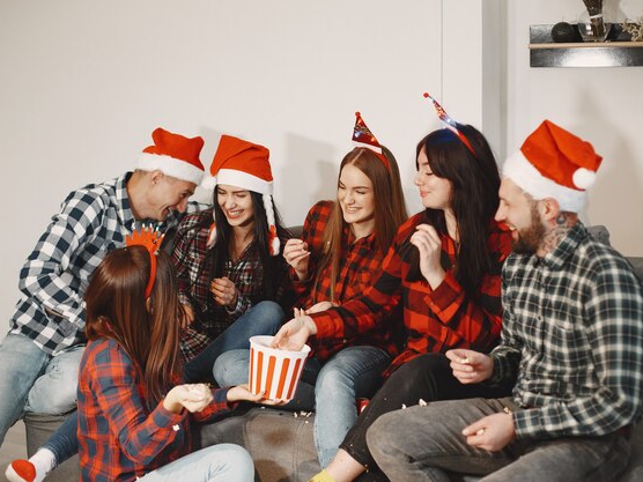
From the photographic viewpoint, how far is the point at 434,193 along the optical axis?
8.94 ft

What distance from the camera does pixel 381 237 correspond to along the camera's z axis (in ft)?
9.95

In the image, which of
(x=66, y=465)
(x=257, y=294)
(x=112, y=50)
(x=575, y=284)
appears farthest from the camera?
(x=112, y=50)

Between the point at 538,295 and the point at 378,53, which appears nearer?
the point at 538,295

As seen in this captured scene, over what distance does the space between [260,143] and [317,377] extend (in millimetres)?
1180

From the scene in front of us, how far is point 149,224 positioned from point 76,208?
270mm

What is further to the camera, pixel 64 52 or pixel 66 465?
pixel 64 52

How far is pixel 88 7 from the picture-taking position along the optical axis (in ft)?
13.0

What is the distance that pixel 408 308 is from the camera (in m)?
2.79

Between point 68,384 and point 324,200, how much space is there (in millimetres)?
1060

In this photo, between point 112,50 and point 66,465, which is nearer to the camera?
point 66,465

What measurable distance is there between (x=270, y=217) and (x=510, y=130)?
909 mm

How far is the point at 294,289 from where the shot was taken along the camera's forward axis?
3.24 metres

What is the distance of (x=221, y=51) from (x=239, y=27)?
12cm

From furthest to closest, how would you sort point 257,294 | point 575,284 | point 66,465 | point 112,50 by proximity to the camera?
point 112,50, point 257,294, point 66,465, point 575,284

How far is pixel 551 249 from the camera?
2.28 meters

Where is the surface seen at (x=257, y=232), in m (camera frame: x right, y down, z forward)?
(-0.21, -0.03, 3.21)

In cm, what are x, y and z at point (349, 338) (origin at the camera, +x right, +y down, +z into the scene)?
(8, 29, 285)

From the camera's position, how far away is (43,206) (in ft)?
13.8

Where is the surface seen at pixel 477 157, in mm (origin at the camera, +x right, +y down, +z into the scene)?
(438, -235, 2731)

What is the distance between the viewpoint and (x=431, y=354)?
2.53 m

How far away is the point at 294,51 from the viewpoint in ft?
11.8

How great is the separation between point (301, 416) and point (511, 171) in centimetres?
94
